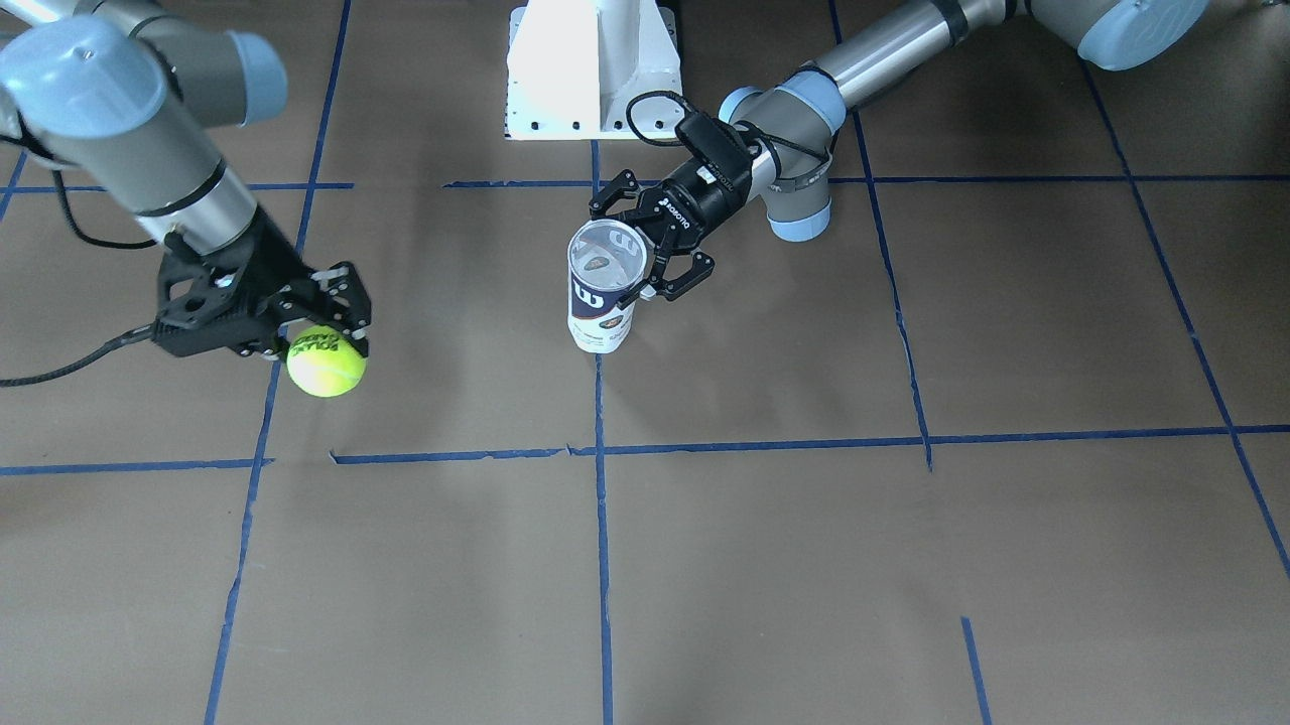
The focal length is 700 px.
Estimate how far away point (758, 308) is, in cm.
92.4
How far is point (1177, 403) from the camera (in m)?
0.892
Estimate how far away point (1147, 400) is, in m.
0.893
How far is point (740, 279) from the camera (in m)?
0.940
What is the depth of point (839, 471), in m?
0.840
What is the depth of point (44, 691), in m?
0.704
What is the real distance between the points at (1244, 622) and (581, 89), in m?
1.073
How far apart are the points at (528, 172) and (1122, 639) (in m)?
0.938
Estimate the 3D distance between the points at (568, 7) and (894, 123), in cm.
51.5
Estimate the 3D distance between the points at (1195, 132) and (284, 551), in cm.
142.2
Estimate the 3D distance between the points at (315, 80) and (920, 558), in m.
1.081
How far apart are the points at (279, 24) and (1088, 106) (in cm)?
128.6
